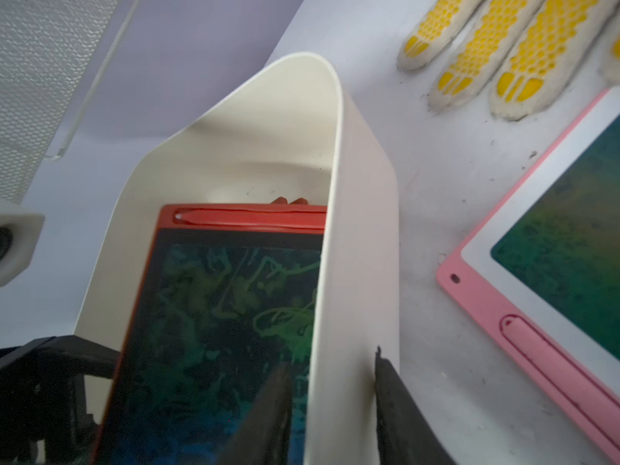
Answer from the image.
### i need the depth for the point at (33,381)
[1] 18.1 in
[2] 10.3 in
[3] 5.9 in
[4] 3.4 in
3

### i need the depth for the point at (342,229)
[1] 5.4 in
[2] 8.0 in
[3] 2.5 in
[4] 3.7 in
4

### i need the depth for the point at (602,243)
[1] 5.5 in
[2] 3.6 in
2

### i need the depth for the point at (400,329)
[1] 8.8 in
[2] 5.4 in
2

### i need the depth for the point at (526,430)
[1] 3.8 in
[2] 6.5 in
1

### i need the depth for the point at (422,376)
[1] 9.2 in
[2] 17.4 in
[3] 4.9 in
3

